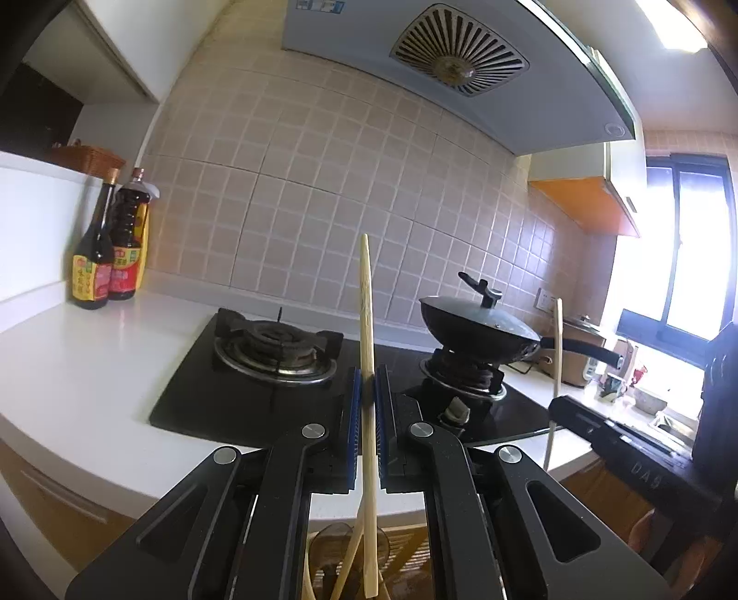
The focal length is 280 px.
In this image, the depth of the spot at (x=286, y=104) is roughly 60 cm.
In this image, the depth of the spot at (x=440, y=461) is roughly 6 cm.
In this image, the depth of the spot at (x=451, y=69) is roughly 50 cm.
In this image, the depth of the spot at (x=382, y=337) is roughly 82 cm.
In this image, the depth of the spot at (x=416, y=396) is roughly 48 cm.
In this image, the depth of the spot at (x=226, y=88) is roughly 53 cm.
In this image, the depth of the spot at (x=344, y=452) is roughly 7 cm.
